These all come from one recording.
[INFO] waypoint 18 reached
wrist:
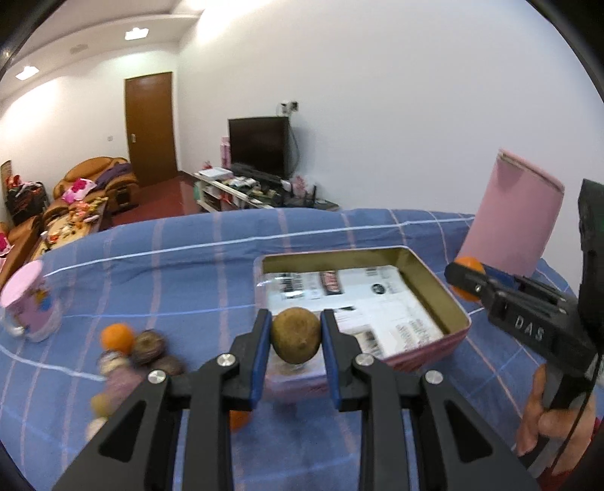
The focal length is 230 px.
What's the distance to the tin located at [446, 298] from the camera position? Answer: 0.21 m
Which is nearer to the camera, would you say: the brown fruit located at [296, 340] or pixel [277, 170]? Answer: the brown fruit located at [296, 340]
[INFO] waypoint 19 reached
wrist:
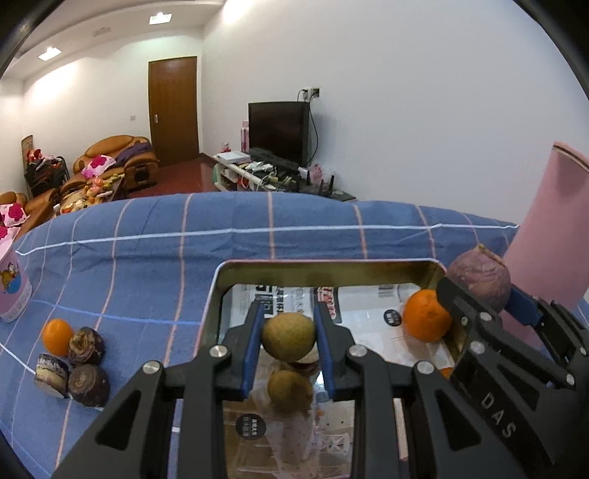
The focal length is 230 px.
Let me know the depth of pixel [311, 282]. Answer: 0.19 m
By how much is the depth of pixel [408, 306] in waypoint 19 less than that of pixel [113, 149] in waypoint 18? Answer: 2.43 m
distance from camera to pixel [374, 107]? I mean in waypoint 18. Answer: 0.97 m
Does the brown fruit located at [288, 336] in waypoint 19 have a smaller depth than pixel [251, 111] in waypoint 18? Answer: yes
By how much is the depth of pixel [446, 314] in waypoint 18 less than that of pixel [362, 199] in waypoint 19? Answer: 1.03 m
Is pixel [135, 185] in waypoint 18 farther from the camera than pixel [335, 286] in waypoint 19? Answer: yes
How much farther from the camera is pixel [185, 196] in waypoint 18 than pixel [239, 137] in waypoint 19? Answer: 0.50 m
